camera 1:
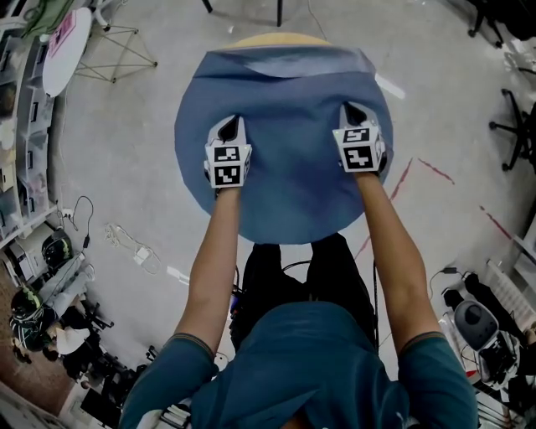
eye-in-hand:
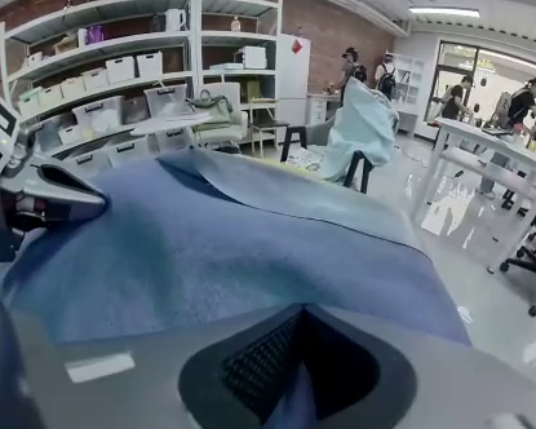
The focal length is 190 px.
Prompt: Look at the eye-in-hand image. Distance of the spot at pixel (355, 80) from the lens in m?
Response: From the look of it, the spot at pixel (355, 80) is 0.80 m from the camera.

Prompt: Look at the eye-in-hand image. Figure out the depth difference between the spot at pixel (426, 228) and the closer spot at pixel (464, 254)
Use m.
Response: Subtracting the depth of the spot at pixel (464, 254) from that of the spot at pixel (426, 228) gives 0.27 m.

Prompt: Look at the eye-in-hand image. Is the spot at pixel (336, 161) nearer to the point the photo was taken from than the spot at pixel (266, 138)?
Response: Yes.

